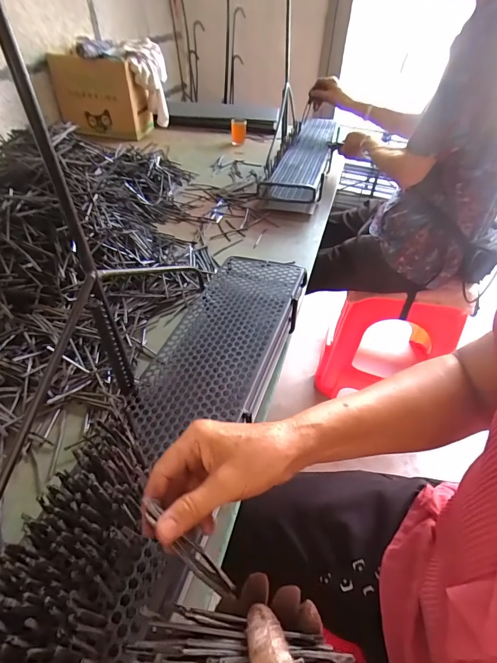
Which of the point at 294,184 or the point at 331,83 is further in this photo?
the point at 331,83

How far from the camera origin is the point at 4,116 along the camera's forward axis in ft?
3.854

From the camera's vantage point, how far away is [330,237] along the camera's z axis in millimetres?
1127

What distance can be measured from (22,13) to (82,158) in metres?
0.924

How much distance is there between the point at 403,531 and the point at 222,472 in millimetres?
253

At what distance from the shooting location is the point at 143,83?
1276 millimetres

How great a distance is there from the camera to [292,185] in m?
0.928

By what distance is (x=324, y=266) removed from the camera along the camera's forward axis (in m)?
0.946

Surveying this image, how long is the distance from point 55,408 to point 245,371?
27.9 centimetres

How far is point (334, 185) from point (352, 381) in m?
0.650

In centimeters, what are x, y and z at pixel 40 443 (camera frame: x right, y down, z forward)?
(-27.0, 14.5, 46.5)

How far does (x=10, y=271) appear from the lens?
592mm

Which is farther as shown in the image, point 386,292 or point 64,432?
point 386,292

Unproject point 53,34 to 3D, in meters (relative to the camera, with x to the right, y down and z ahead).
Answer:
(-0.710, -1.079, 1.306)

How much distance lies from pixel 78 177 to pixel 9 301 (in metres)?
0.268

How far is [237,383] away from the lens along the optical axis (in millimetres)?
440

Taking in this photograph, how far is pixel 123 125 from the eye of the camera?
134.4 cm

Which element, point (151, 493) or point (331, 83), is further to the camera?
point (331, 83)

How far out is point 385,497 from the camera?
432 mm

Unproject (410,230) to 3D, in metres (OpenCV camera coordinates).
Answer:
(0.387, -0.241, 0.855)

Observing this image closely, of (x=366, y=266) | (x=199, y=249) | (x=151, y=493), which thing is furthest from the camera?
(x=366, y=266)

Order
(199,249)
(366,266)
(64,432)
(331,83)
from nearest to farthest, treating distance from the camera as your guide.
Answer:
(64,432)
(199,249)
(366,266)
(331,83)

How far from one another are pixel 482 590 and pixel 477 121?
2.849 feet
